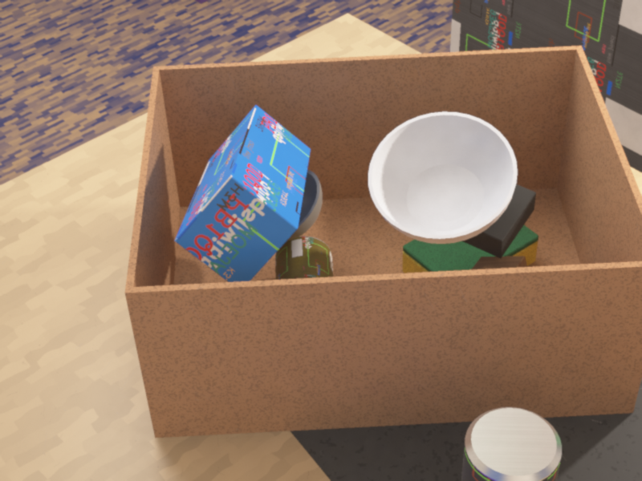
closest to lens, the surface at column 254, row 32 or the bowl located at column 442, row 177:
the bowl located at column 442, row 177
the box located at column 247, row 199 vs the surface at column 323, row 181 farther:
the surface at column 323, row 181
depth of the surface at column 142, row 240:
87.5 cm
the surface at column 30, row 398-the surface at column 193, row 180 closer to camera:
the surface at column 30, row 398
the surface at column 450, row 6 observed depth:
314.0 cm
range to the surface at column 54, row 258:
109.8 cm
